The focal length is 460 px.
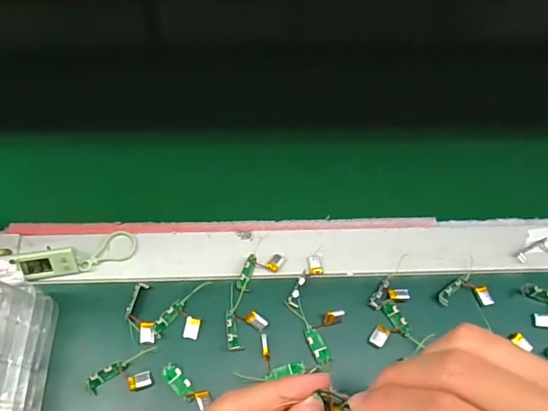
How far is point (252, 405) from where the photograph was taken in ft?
0.64

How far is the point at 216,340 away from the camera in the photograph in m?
0.34

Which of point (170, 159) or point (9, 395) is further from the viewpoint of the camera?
point (170, 159)

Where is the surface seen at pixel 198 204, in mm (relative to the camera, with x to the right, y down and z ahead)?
(-182, -2, 1115)

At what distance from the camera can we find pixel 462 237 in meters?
0.37

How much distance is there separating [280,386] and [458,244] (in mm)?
228

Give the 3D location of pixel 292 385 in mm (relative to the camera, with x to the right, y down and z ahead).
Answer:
(8, 80, 204)

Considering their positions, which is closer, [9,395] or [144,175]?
[9,395]

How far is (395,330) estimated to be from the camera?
0.34 meters

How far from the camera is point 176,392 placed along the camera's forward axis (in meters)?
0.32

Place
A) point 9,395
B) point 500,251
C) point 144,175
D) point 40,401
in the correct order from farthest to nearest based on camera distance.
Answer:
1. point 144,175
2. point 500,251
3. point 40,401
4. point 9,395

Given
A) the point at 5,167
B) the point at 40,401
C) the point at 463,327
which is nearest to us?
the point at 463,327

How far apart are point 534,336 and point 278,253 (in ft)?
0.65

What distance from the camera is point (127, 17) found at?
948mm

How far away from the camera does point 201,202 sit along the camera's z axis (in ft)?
3.67

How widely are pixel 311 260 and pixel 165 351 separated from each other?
127mm

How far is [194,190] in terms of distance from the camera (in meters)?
1.10

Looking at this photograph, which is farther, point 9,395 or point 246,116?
point 246,116

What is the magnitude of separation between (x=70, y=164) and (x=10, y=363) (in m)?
0.79

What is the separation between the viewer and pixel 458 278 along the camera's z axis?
350 mm

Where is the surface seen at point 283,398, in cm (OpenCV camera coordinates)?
(0.4, 8.4, 20.0)

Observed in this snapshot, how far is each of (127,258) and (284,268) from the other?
0.12 meters

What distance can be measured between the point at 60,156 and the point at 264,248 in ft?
2.51
